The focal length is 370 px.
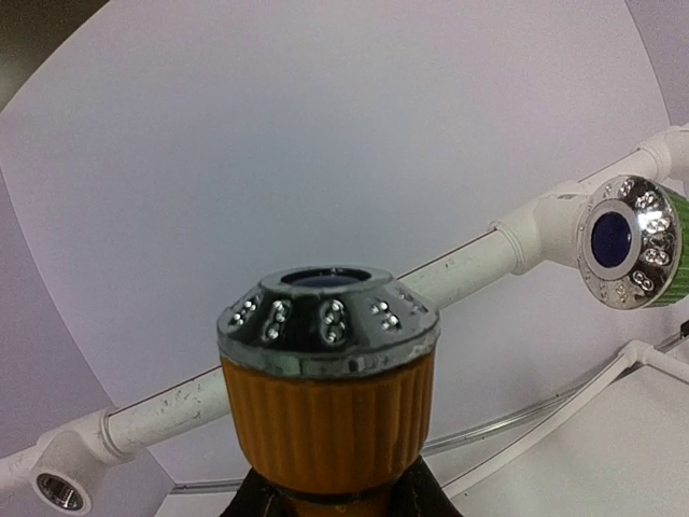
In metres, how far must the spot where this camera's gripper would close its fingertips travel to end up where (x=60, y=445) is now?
0.188

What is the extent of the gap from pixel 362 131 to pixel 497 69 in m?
0.205

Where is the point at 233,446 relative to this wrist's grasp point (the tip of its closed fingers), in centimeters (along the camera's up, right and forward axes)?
(-32.3, -20.9, 56.5)

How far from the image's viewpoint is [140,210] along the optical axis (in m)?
0.539

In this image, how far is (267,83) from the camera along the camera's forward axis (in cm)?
46.2

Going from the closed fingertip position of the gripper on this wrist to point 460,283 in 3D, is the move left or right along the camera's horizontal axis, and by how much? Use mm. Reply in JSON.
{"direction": "right", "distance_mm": 57}

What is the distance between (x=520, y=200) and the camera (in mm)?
461

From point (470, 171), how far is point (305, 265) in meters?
0.263

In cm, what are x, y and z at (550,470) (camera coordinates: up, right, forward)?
(-28.6, 29.0, 38.9)

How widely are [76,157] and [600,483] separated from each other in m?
0.937

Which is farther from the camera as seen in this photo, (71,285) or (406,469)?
(71,285)

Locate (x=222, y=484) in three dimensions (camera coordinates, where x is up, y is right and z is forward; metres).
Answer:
(-0.485, -0.247, 0.675)

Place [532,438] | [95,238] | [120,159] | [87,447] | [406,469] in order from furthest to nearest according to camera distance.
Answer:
[95,238] > [120,159] > [532,438] > [87,447] > [406,469]

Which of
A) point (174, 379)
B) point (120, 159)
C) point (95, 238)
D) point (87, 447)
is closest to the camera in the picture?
point (87, 447)

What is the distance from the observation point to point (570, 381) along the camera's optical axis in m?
0.526

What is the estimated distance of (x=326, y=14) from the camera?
0.425 m

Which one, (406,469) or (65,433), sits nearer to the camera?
(406,469)

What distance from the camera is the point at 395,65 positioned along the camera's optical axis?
0.434m

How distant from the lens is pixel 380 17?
41.8 cm

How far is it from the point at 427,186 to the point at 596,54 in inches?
13.05

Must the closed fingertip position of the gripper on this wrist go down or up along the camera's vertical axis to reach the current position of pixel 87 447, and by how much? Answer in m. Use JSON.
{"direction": "down", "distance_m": 0.060}

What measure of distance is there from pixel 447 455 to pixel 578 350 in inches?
10.85

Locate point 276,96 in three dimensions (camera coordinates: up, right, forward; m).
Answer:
(0.220, -0.082, 0.466)

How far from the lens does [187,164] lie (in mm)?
508

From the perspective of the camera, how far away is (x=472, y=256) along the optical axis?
17.4 cm

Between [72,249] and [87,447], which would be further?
[72,249]

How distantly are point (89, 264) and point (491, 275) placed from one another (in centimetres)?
67.3
